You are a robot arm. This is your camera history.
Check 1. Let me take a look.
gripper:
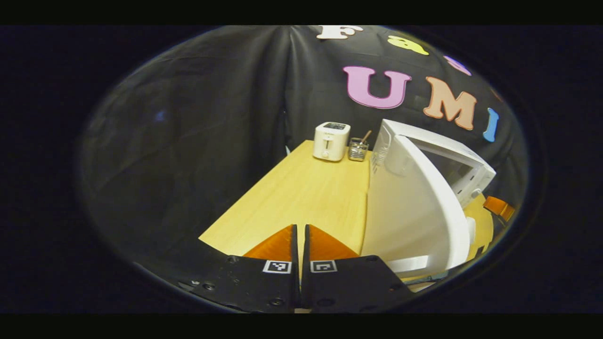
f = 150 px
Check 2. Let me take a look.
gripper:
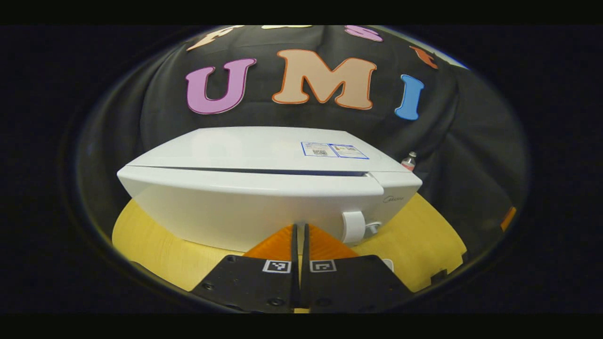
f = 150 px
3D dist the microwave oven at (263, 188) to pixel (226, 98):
0.497 m
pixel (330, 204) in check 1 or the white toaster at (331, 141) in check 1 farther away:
the white toaster at (331, 141) in check 1
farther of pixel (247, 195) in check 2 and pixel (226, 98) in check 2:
pixel (226, 98) in check 2
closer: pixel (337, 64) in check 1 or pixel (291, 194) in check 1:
pixel (291, 194) in check 1
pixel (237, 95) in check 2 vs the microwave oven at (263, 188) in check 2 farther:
pixel (237, 95) in check 2
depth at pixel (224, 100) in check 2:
0.431 m
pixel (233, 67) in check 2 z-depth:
0.364 m
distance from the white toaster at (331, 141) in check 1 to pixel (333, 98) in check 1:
0.313 m
